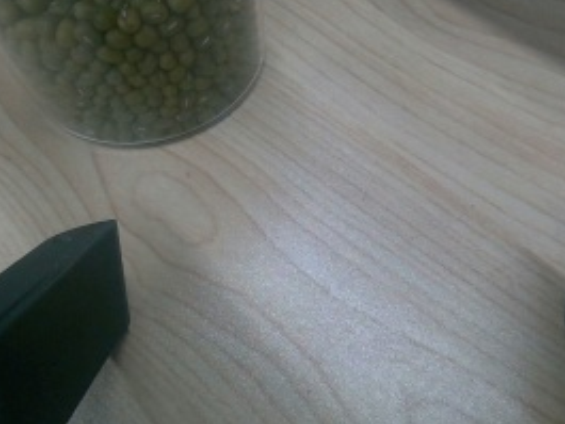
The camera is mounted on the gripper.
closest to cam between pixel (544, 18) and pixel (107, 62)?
pixel (107, 62)
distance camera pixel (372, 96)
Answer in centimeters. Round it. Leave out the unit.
12
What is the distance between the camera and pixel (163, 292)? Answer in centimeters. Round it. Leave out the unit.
10
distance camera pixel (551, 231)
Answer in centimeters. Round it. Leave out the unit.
10
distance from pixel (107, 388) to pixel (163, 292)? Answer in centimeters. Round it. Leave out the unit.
2
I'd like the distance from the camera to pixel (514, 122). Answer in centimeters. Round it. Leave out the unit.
11
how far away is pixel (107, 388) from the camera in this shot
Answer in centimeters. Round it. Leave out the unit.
9
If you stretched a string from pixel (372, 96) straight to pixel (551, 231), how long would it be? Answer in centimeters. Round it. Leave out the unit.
5
